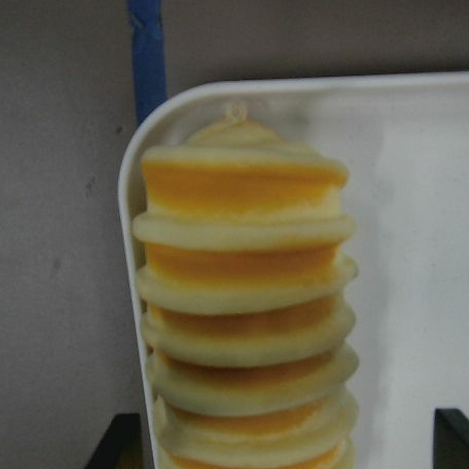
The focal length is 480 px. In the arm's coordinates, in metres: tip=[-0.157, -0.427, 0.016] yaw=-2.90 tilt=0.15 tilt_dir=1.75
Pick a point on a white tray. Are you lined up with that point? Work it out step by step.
White tray: at (461, 159)
Spot straight below the gripper: (283, 421)
Gap right in the picture ≈ 0.058 m
Gap up in the picture ≈ 0.084 m
Picture right, in the arm's axes = (cos(yaw), sin(yaw)) = (cos(-2.90), sin(-2.90)) = (-0.971, -0.239)
Picture up, in the arm's axes = (-sin(yaw), cos(yaw)) = (0.239, -0.971)
Move = gap right × picture right + gap up × picture up = 0.058 × (-0.971, -0.239) + 0.084 × (0.239, -0.971) = (-0.036, -0.095) m
Goal = tip + move = (-0.157, -0.427) + (-0.036, -0.095) = (-0.193, -0.522) m
Length of the move = √((-0.036)² + (-0.095)²) = 0.102 m
Lined up (within 0.02 m)? 0.102 ≥ 0.02, so no
